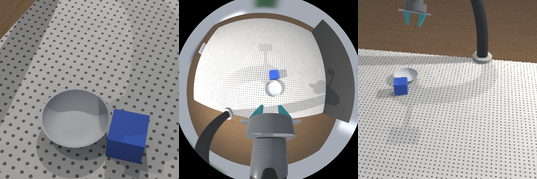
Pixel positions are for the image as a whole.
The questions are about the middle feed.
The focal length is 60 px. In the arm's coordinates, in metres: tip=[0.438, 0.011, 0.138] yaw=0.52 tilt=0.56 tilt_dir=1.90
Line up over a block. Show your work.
Block: at (274, 75)
Going straight down, the gripper lands at: (266, 96)
Offset right in the image: about 0.039 m
Offset up in the image: about 0.124 m
Image right, in the arm's axes = (cos(yaw), sin(yaw)) = (cos(0.52), sin(0.52)) = (0.868, 0.497)
Image up, in the arm's axes = (-sin(yaw), cos(yaw)) = (-0.497, 0.868)
Move = offset right * image right + offset up * image up = 0.039 * (0.868, 0.497) + 0.124 * (-0.497, 0.868) = (-0.028, 0.127) m
Goal = tip + move = (0.438, 0.011) + (-0.028, 0.127) = (0.410, 0.138) m
Length of the move = sqrt((-0.028)^2 + 0.127^2) = 0.130 m
Lined up before the move (within 0.02 m)? 0.130 >= 0.02, so no
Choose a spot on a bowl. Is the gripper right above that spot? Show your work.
Bowl: at (272, 88)
Going straight down, the gripper lands at: (266, 96)
Offset right in the image: about 0.039 m
Offset up in the image: about 0.048 m
Image right, in the arm's axes = (cos(yaw), sin(yaw)) = (cos(0.52), sin(0.52)) = (0.868, 0.497)
Image up, in the arm's axes = (-sin(yaw), cos(yaw)) = (-0.497, 0.868)
Move = offset right * image right + offset up * image up = 0.039 * (0.868, 0.497) + 0.048 * (-0.497, 0.868) = (0.010, 0.061) m
Goal = tip + move = (0.438, 0.011) + (0.010, 0.061) = (0.448, 0.072) m
Length of the move = sqrt(0.010^2 + 0.061^2) = 0.062 m
Lined up (within 0.02 m)? 0.062 >= 0.02, so no
